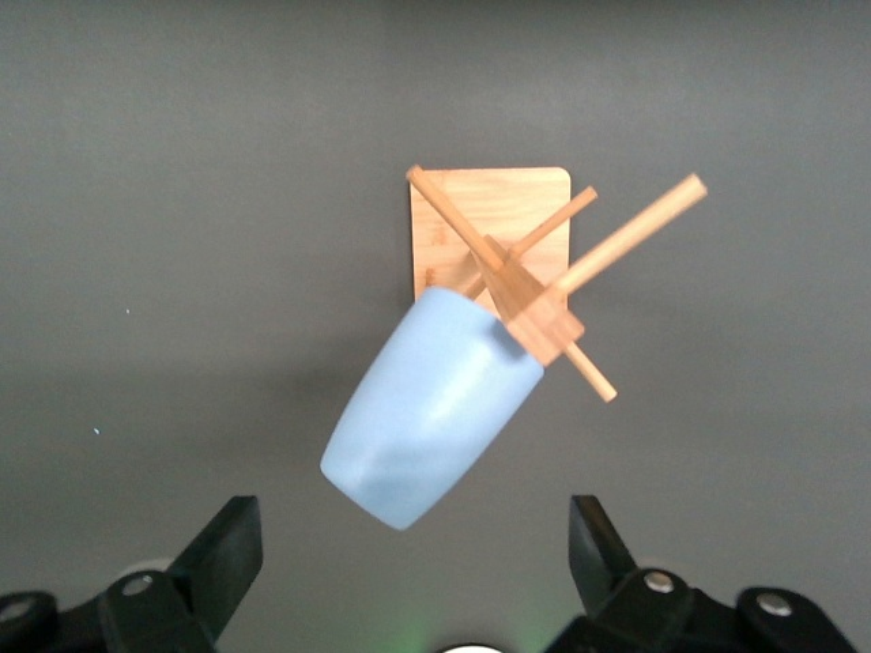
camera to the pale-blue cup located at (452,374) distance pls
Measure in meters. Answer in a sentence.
The z-distance from the camera to the pale-blue cup located at (452,374) is 0.242 m.

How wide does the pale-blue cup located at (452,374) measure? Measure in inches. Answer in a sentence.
The width across the pale-blue cup located at (452,374) works out to 2.7 in.

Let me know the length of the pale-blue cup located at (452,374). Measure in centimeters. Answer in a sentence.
The longest measurement of the pale-blue cup located at (452,374) is around 10.5 cm.

